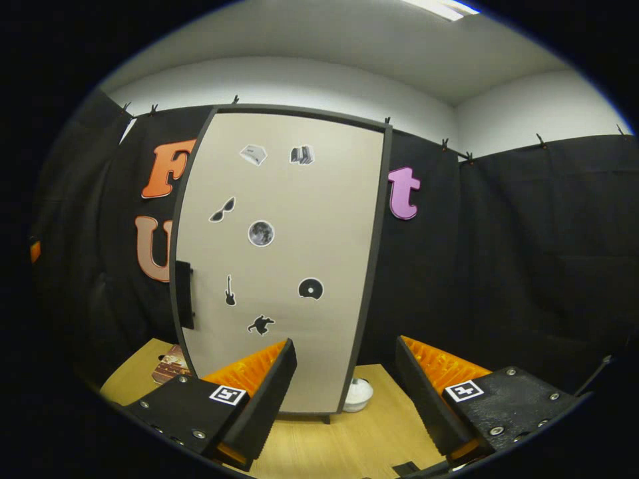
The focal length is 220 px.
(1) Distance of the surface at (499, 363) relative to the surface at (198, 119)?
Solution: roughly 76.8 inches
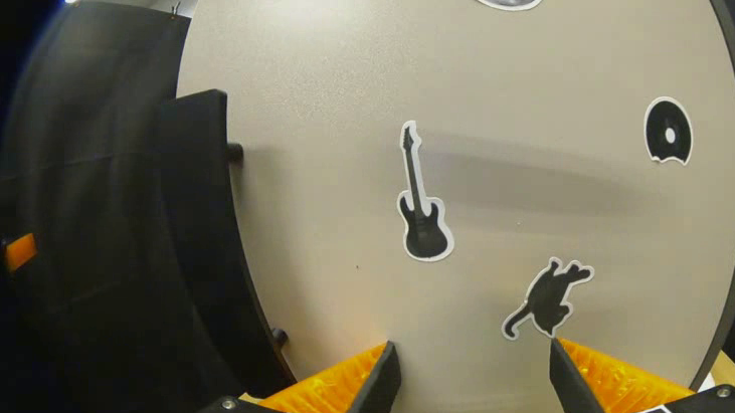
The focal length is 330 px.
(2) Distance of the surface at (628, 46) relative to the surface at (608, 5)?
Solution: roughly 1.4 inches
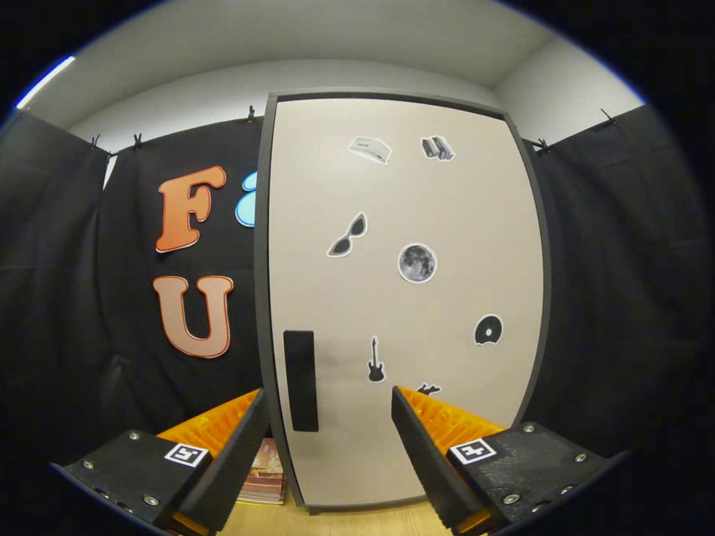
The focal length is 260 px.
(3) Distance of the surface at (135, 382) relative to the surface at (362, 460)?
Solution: roughly 37.6 inches
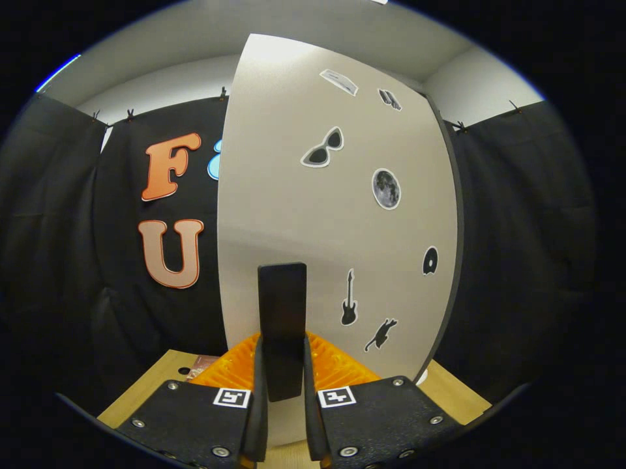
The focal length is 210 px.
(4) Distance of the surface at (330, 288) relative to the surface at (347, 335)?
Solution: roughly 2.9 inches
